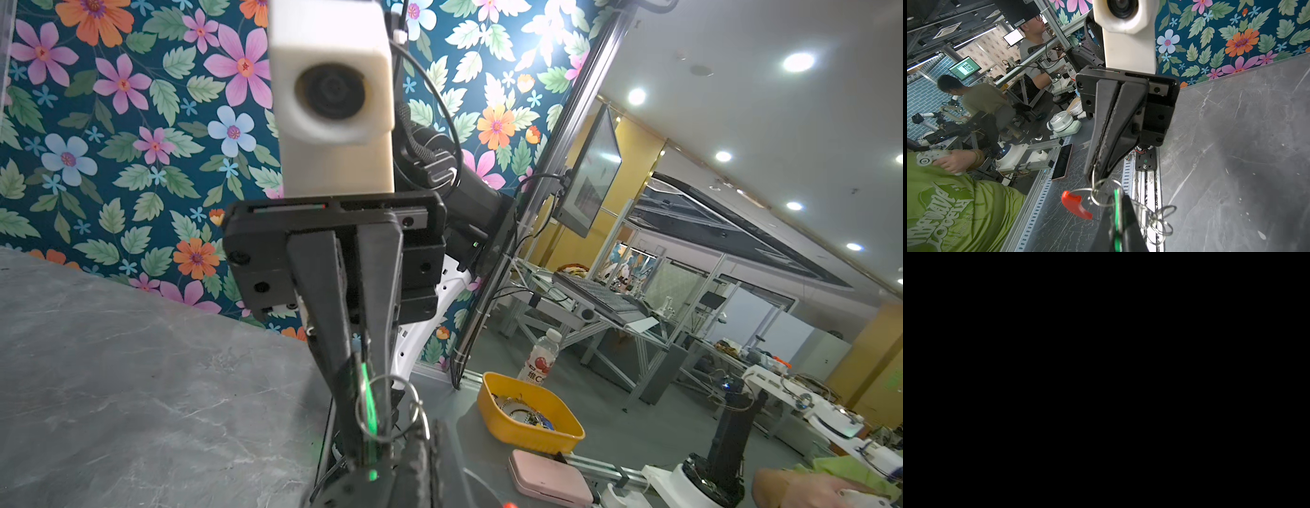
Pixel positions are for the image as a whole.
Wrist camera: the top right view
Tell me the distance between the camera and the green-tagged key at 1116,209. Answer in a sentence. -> From the viewpoint of this photo, the green-tagged key at 1116,209 is 74 millimeters away.
